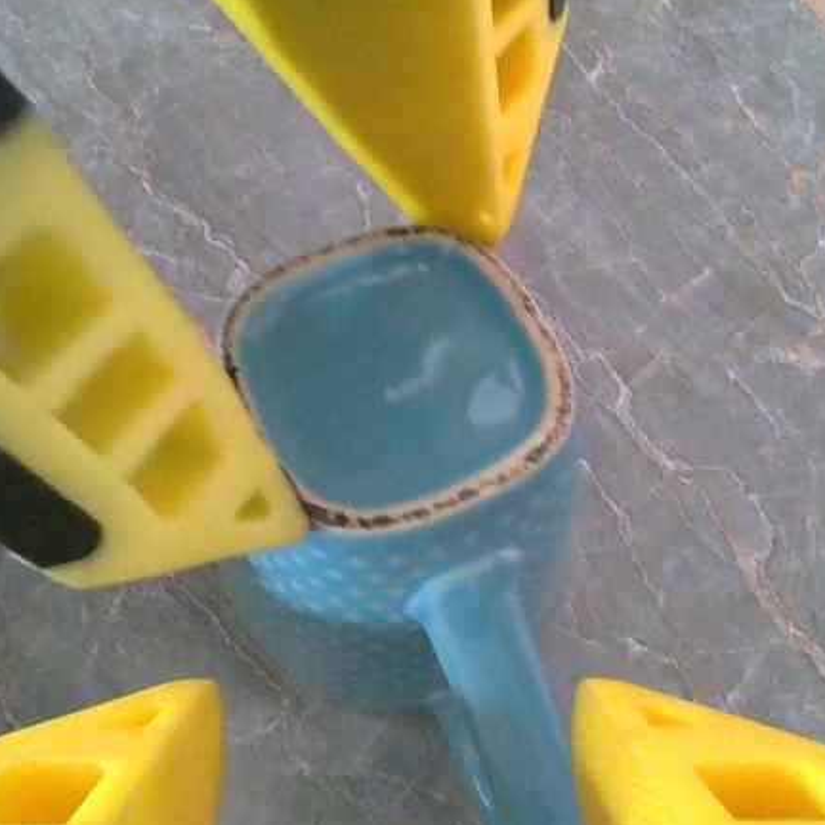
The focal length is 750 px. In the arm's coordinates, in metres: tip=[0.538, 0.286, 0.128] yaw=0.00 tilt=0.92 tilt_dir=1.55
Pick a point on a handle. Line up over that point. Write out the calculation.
Handle: pixel (493, 707)
Spot straight below the gripper: (386, 760)
Offset right in the picture ~ 0.015 m
Offset up in the picture ~ 0.004 m
Picture right, in the arm's axes = (cos(yaw), sin(yaw)) = (cos(0.00), sin(0.00)) = (1.000, 0.000)
Picture up, in the arm's axes = (-sin(yaw), cos(yaw)) = (0.000, 1.000)
Move = offset right * picture right + offset up * picture up = 0.015 * (1.000, 0.000) + 0.004 * (0.000, 1.000) = (0.015, 0.004) m
Goal = tip + move = (0.538, 0.286) + (0.015, 0.004) = (0.553, 0.290) m
Length of the move = sqrt(0.015**2 + 0.004**2) = 0.016 m
Lined up before moving (within 0.02 m)? 0.016 < 0.02, so yes
